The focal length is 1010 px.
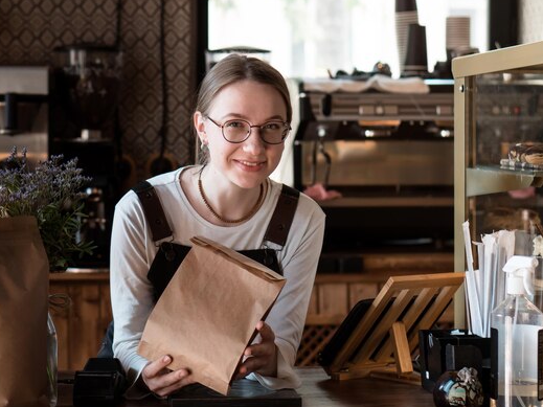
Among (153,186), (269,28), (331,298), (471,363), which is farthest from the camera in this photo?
(269,28)

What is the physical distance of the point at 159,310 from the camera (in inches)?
66.6

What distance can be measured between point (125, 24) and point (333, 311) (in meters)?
1.60

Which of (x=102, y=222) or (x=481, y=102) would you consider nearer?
(x=481, y=102)

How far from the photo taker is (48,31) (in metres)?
4.46

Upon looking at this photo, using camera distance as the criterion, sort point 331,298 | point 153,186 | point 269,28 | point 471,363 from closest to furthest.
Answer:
point 471,363 → point 153,186 → point 331,298 → point 269,28

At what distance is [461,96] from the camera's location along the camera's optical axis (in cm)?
207

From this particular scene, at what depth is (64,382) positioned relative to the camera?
1918 millimetres

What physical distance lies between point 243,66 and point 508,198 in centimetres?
163

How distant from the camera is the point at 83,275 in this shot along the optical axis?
3.86 metres

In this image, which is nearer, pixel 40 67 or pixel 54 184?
pixel 54 184

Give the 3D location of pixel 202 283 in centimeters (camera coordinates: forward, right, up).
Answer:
(169, -12, -13)

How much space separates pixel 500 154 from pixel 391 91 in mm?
2192

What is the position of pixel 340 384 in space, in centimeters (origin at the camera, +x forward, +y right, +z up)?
(195, 13, -35)

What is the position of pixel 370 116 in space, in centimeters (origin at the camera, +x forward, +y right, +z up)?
(421, 41, 36)

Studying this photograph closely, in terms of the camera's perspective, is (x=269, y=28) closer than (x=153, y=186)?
No

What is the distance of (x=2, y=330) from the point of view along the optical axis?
154cm

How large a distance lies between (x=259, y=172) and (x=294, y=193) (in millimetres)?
236

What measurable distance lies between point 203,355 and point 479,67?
31.1 inches

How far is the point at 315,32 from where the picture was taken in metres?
4.77

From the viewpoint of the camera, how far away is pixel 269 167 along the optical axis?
1916 millimetres

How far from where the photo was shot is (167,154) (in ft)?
15.0

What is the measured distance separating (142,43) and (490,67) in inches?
112
